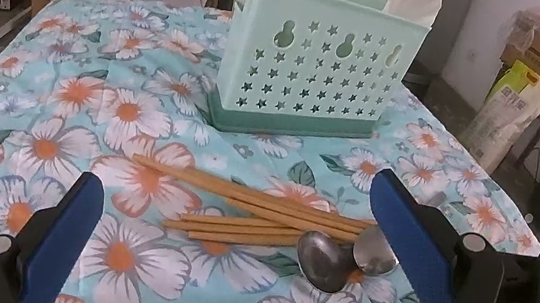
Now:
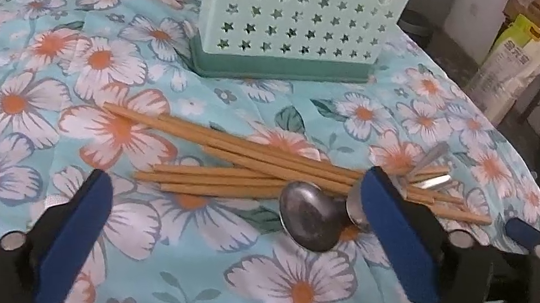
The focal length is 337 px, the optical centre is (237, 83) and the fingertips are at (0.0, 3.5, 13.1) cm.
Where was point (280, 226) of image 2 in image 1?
[297, 269]
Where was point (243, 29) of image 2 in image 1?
[261, 89]
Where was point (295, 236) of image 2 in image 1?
[310, 279]
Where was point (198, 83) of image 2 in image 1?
[218, 138]
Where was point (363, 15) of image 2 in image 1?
[370, 77]
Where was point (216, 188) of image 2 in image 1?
[238, 236]
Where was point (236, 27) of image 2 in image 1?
[255, 87]
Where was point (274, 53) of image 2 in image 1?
[287, 111]
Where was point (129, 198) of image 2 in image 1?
[161, 244]
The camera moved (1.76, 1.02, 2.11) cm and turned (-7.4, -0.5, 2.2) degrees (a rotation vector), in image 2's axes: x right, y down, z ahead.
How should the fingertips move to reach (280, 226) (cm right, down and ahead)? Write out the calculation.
In image 1: (297, 269)
Lens distortion: too large to triangulate
Depth by eye ≈ 17.4 cm
Right of the camera ≈ 2.4 cm
Down from the camera ≈ 7.9 cm
From the fingertips = (right, down, depth) - fingertips = (2.4, 7.9, 17.4) - (0.0, 3.5, 13.1) = (2.4, 4.4, 4.3) cm
Is that point where the fingertips would close? no
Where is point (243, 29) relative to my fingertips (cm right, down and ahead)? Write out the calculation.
In image 1: (261, 89)
Lens distortion: small
Without the rotation = (261, 89) rotated by (7.4, 0.5, -2.2) degrees = (263, 44)
Shift in x = 263 - 243 = 20 px
Pixels from centre = 263 - 237 = 26 px
Depth = (focal length · move right - pixels from centre · move ahead) / shift = (337 · 1.76 - 26 · 2.11) / 20 = (593.12 - 54.86) / 20 = 538.26 / 20 = 26.9 cm
Right of the camera = (x - centre x) · depth / focal length = (243 - 237) · 26.9 / 337 = 0.5 cm
Down from the camera = (y - centre y) · depth / focal length = (29 - 83) · 26.9 / 337 = -4.3 cm
From the fingertips = (right, down, depth) - fingertips = (0.5, -4.3, 26.9) - (0.0, 3.5, 13.1) = (0.5, -7.8, 13.8) cm
Is that point where the fingertips would close? no
